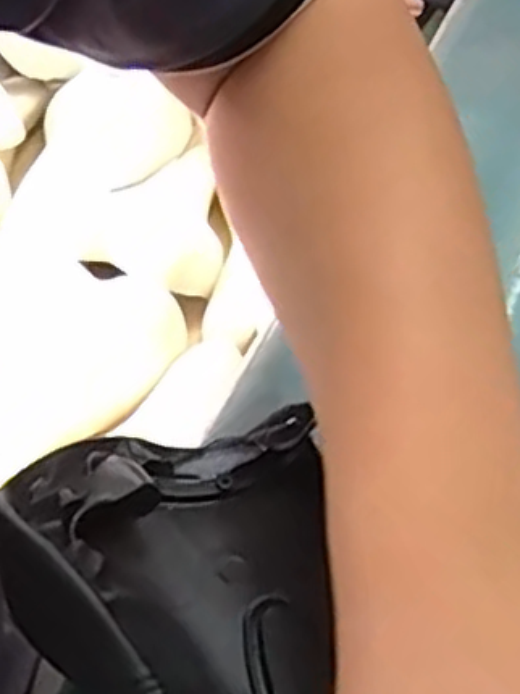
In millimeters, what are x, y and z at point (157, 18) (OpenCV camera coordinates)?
(-29, -92, 267)

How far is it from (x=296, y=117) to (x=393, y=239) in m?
0.054

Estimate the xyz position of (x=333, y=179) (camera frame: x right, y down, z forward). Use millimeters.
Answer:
(22, -51, 290)

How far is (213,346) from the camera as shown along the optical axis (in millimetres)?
843

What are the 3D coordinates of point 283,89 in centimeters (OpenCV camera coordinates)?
(0.7, -8.2, 30.1)

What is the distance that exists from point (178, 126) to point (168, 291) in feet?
0.764

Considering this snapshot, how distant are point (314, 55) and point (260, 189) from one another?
0.151 ft

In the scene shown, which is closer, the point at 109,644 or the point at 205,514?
the point at 109,644

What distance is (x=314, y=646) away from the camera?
0.320 m

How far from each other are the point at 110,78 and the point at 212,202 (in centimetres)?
17.3

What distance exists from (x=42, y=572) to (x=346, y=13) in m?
0.194

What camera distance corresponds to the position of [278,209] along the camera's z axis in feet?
1.007

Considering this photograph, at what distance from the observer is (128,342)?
31.55 inches

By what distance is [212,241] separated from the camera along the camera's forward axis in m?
0.903

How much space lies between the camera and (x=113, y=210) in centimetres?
89.7

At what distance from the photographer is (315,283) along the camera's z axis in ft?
0.976

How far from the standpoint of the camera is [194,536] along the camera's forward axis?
1.127ft

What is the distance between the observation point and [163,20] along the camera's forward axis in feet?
0.879
